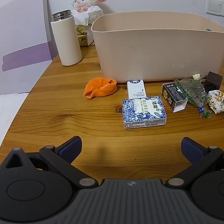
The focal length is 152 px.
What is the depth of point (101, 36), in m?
0.233
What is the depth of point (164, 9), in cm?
61.9
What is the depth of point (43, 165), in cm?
8.2
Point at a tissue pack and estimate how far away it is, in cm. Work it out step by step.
Position in the image: (144, 112)
Endpoints: (122, 114), (164, 110)
Span in the image = √((164 - 122)² + (114 - 110)²) = 42 px
True span ≈ 6.4 cm
Distance from the camera = focal length × true span / span in the image = 152 × 6.4 / 42 = 23.2 cm
